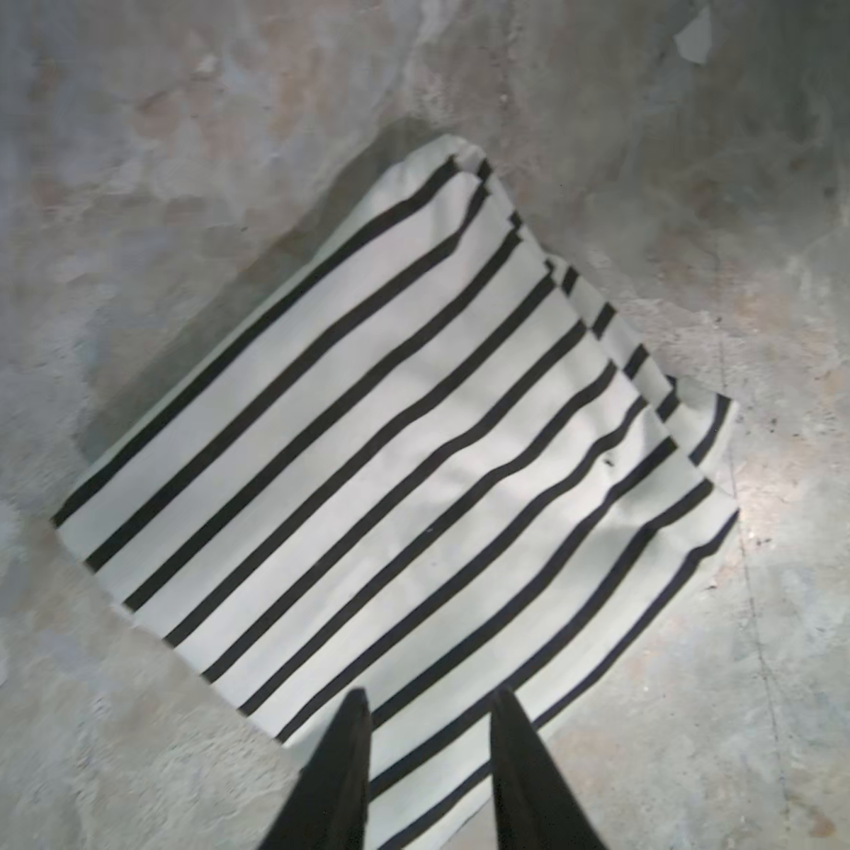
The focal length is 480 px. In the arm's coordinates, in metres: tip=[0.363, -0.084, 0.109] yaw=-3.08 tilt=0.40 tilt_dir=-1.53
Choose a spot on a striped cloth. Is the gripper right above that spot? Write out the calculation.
Striped cloth: pixel (413, 506)
Going straight down, the gripper lands at: (424, 546)
Gap right in the image ≈ -0.005 m
Gap up in the image ≈ 0.016 m
Image right, in the arm's axes = (cos(yaw), sin(yaw)) = (cos(-3.08), sin(-3.08)) = (-0.998, -0.062)
Image up, in the arm's axes = (-sin(yaw), cos(yaw)) = (0.062, -0.998)
Move = gap right × image right + gap up × image up = -0.005 × (-0.998, -0.062) + 0.016 × (0.062, -0.998) = (0.006, -0.016) m
New position = tip + move = (0.363, -0.084) + (0.006, -0.016) = (0.369, -0.100) m
Length of the move = √(0.006² + (-0.016)²) = 0.017 m
Lined up (within 0.02 m)? 0.017 < 0.02, so yes
